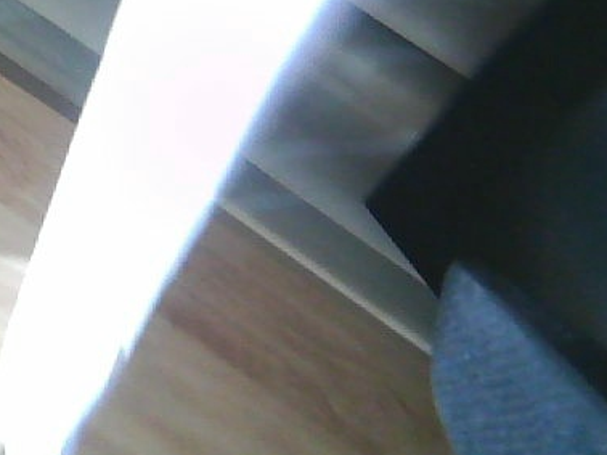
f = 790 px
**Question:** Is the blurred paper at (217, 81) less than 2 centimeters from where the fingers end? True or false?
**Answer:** False

